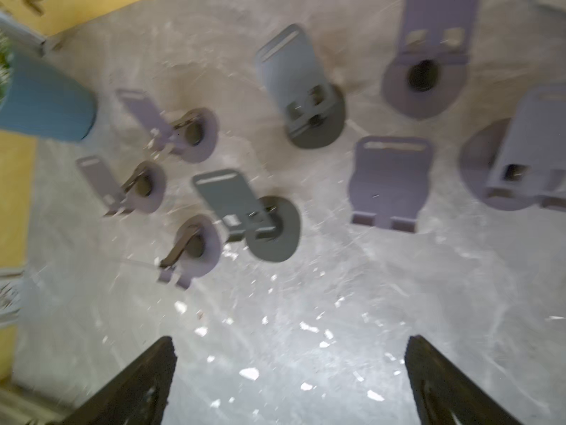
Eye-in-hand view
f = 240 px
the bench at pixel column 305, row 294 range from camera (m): 0.302
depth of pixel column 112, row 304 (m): 0.422
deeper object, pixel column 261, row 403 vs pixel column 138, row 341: pixel column 138, row 341
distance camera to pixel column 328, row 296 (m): 0.292
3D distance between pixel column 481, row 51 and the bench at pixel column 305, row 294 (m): 0.321
